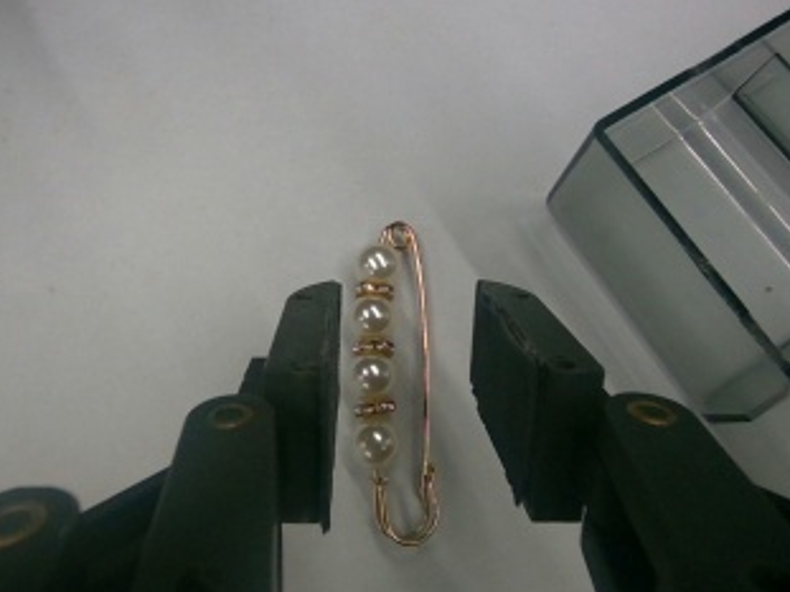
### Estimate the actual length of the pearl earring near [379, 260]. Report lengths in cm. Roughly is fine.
8 cm

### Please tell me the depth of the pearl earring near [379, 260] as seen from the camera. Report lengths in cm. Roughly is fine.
14 cm

